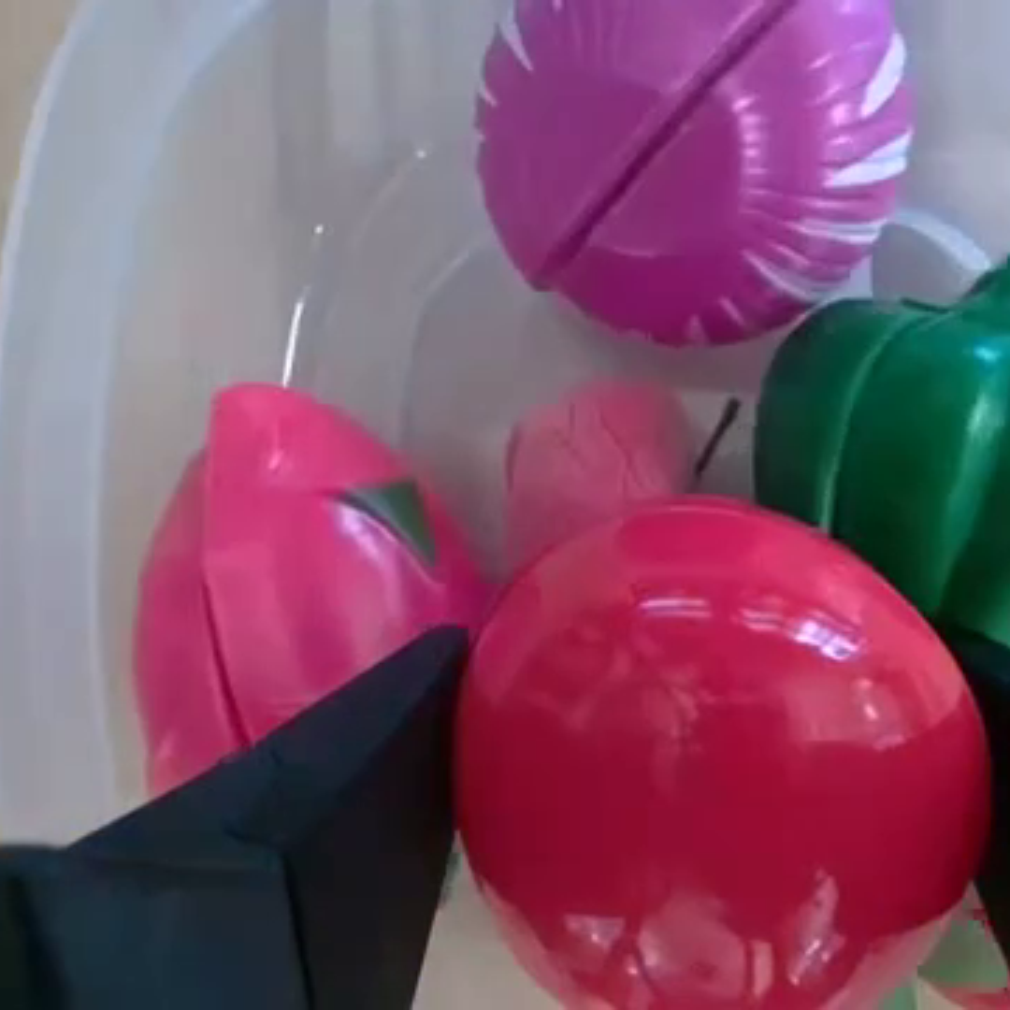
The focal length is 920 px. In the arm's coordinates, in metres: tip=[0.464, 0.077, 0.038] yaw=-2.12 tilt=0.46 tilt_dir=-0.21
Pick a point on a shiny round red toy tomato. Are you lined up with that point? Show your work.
Shiny round red toy tomato: pixel (716, 742)
Spot straight below the gripper: (698, 667)
Gap right in the picture ≈ 0.003 m
Gap up in the picture ≈ -0.004 m
Picture right, in the arm's axes = (cos(yaw), sin(yaw)) = (cos(-2.12), sin(-2.12)) = (-0.522, -0.853)
Picture up, in the arm's axes = (-sin(yaw), cos(yaw)) = (0.853, -0.522)
Move = gap right * picture right + gap up * picture up = 0.003 * (-0.522, -0.853) + (-0.004) * (0.853, -0.522) = (-0.005, 0.000) m
Goal = tip + move = (0.464, 0.077) + (-0.005, 0.000) = (0.459, 0.077) m
Distance to move = sqrt((-0.005)^2 + 0.000^2) = 0.005 m
Lined up (within 0.02 m)? 0.005 < 0.02, so yes
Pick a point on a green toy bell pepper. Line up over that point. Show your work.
Green toy bell pepper: pixel (983, 453)
Spot straight below the gripper: (698, 667)
Gap right in the picture ≈ 0.030 m
Gap up in the picture ≈ 0.023 m
Picture right, in the arm's axes = (cos(yaw), sin(yaw)) = (cos(-2.12), sin(-2.12)) = (-0.522, -0.853)
Picture up, in the arm's axes = (-sin(yaw), cos(yaw)) = (0.853, -0.522)
Move = gap right * picture right + gap up * picture up = 0.030 * (-0.522, -0.853) + 0.023 * (0.853, -0.522) = (0.004, -0.038) m
Goal = tip + move = (0.464, 0.077) + (0.004, -0.038) = (0.468, 0.039) m
Distance to move = sqrt(0.004^2 + (-0.038)^2) = 0.038 m
Lined up already (within 0.02 m)? 0.038 >= 0.02, so no
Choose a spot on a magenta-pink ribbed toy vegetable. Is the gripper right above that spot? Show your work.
Magenta-pink ribbed toy vegetable: pixel (688, 152)
Spot straight below the gripper: (698, 667)
Gap right in the picture ≈ 0.000 m
Gap up in the picture ≈ 0.054 m
Picture right, in the arm's axes = (cos(yaw), sin(yaw)) = (cos(-2.12), sin(-2.12)) = (-0.522, -0.853)
Picture up, in the arm's axes = (-sin(yaw), cos(yaw)) = (0.853, -0.522)
Move = gap right * picture right + gap up * picture up = 0.000 * (-0.522, -0.853) + 0.054 * (0.853, -0.522) = (0.046, -0.028) m
Goal = tip + move = (0.464, 0.077) + (0.046, -0.028) = (0.510, 0.049) m
Distance to move = sqrt(0.046^2 + (-0.028)^2) = 0.054 m
Lined up (within 0.02 m)? 0.054 >= 0.02, so no
